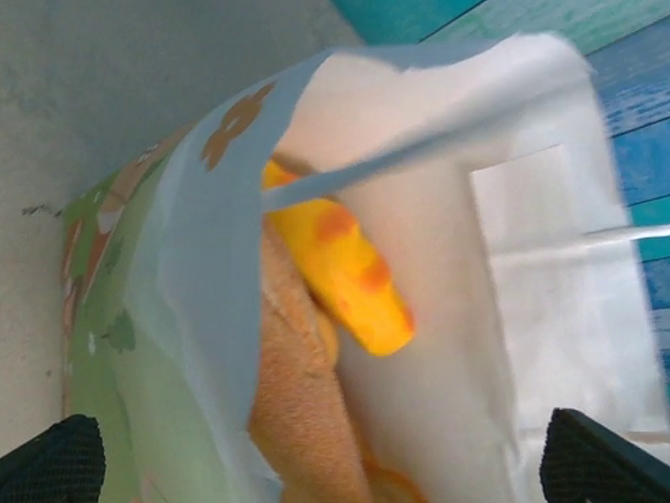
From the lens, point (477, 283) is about 23.7 cm away.
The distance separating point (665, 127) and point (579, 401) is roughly 41.2 cm.
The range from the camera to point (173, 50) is 38.8 cm.
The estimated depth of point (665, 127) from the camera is 50.9 cm.
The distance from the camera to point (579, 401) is 20.9 cm.
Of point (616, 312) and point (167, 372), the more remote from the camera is point (616, 312).
